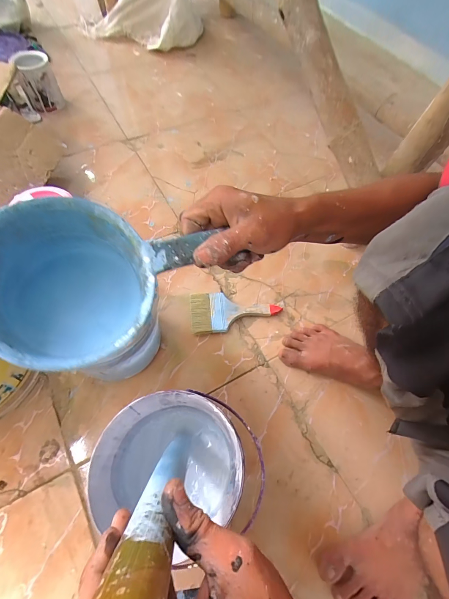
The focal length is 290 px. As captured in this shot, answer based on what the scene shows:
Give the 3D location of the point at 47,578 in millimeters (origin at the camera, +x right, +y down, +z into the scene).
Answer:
(-267, 421, 429)

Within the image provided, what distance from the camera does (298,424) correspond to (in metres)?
0.551

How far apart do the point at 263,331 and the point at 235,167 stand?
0.546 m

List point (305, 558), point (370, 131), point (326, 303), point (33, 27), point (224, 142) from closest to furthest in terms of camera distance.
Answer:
point (305, 558)
point (326, 303)
point (370, 131)
point (224, 142)
point (33, 27)

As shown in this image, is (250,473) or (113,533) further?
(250,473)

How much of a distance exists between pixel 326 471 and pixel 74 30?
196.3cm

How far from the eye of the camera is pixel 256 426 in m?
0.548

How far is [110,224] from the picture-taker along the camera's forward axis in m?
0.270

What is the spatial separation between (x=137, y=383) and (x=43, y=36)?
5.831ft

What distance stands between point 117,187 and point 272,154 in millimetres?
481

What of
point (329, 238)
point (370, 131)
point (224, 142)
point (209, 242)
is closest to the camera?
point (209, 242)

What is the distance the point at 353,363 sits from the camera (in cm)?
54.5

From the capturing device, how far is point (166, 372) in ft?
1.949

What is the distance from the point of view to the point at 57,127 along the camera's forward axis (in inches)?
39.60

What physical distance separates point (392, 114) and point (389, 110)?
0.012 meters

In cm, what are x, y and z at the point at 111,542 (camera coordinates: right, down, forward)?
(-6.5, 14.1, 16.5)

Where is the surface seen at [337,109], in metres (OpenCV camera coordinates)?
(0.202, -0.336, 0.534)

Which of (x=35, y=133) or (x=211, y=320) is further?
(x=35, y=133)

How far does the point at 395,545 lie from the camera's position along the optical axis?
0.421 m

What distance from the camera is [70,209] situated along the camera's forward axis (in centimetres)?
25.9

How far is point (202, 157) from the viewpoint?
93.5 centimetres

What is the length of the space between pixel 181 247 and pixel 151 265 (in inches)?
1.27

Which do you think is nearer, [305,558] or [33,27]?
[305,558]
